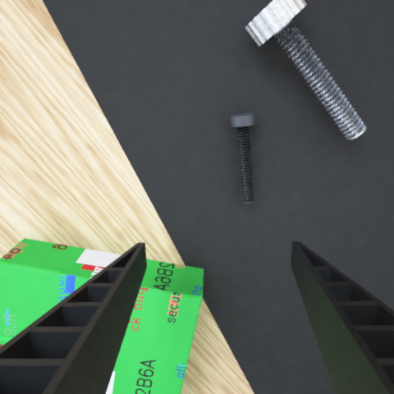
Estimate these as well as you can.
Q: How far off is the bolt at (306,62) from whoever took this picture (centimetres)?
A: 14.0 centimetres
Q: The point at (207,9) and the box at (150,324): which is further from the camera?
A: the box at (150,324)
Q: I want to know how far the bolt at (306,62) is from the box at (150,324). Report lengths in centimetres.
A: 14.3 centimetres
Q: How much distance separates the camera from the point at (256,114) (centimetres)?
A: 16.2 centimetres
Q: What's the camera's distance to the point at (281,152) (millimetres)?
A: 168 millimetres
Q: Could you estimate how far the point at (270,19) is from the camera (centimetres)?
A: 12.8 centimetres
